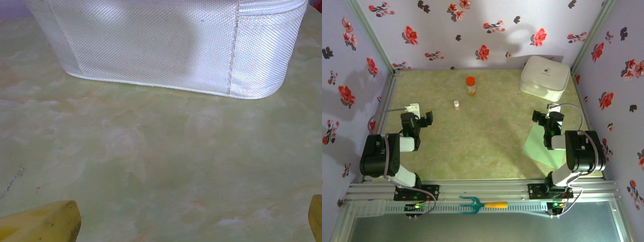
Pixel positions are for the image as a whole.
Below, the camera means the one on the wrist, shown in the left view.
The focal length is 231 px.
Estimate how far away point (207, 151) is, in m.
0.185
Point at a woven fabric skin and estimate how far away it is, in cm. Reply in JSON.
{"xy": [170, 35], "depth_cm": 18.4}
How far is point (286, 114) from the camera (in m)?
0.206
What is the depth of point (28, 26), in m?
0.339
